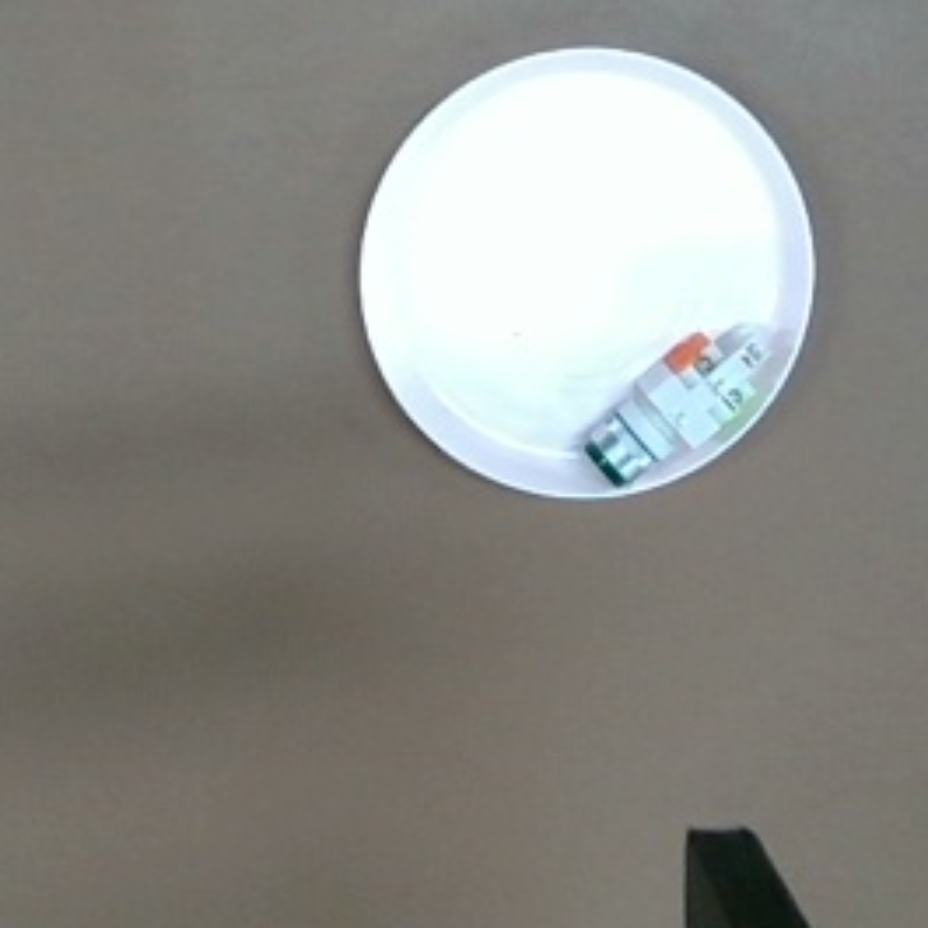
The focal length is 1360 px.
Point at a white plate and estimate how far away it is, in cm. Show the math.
Location: (590, 204)
Edge pixels: (362, 273), (814, 273)
Size in the image = 814 - 362 = 452 px
Real size ≈ 18.5 cm
Distance = focal length * real size / size in the image = 1360 * 18.5 / 452 = 55.7 cm
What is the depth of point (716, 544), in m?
0.583
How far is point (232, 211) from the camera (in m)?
0.577
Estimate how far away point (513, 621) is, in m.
0.594
